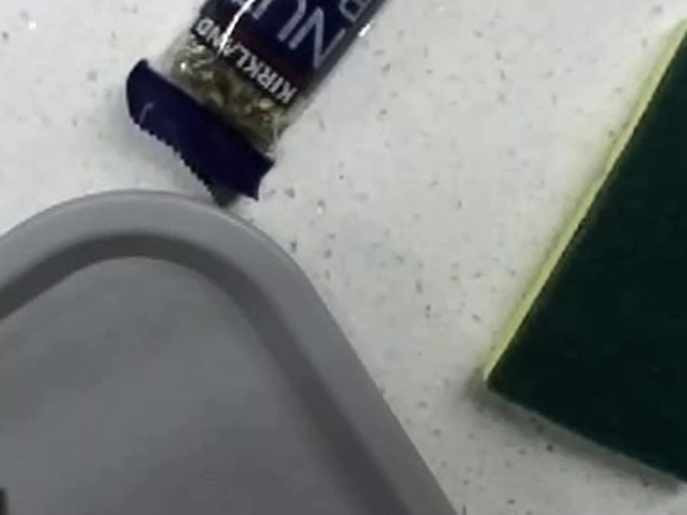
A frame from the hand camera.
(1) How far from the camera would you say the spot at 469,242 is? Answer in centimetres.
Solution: It's 36.9cm away.
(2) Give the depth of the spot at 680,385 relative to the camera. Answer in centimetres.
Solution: 36.2cm or so.
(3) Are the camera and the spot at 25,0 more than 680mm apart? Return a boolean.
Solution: False
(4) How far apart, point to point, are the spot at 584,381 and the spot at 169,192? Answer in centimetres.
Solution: Somewhere around 12.1cm.
